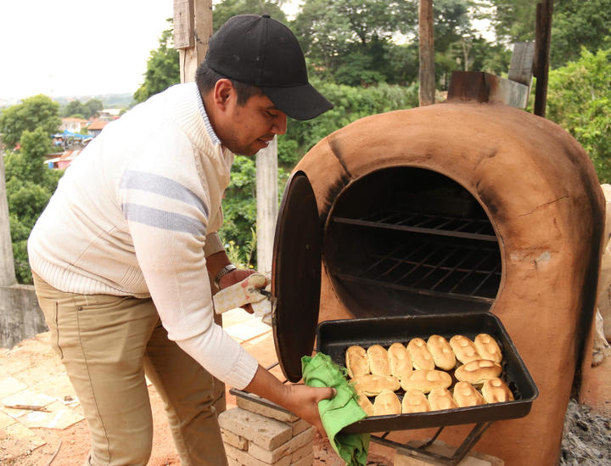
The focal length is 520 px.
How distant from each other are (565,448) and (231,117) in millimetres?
2411

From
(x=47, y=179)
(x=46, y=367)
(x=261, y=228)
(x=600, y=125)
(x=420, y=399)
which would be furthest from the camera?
(x=47, y=179)

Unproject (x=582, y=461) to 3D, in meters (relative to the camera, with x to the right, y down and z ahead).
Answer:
(1.40, 1.15, 2.63)

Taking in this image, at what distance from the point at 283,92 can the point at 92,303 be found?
947 millimetres

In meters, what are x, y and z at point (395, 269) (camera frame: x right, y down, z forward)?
(0.54, 0.22, 3.14)

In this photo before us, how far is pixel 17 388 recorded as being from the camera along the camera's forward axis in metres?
4.07

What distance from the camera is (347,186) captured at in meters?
2.52

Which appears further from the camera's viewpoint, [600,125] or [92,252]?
[600,125]

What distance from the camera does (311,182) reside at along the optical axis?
2572 millimetres

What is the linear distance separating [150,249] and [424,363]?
114 centimetres

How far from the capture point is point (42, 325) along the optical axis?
10.9m

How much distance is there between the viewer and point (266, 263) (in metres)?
7.66

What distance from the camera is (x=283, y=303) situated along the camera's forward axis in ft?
5.97

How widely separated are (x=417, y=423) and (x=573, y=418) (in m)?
2.06

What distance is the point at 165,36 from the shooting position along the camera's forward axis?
89.1 feet

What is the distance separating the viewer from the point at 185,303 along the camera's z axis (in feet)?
4.90

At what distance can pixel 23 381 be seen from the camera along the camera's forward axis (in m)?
4.25

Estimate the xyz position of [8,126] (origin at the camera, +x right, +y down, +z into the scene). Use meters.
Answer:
(-13.64, -4.87, 23.89)

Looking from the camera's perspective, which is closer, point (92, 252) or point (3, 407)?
point (92, 252)

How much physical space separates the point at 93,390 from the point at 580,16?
28.6 meters

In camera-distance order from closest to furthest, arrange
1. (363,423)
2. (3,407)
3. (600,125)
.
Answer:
(363,423) → (3,407) → (600,125)

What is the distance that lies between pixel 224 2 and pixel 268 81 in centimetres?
3107

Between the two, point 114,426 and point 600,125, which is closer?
point 114,426
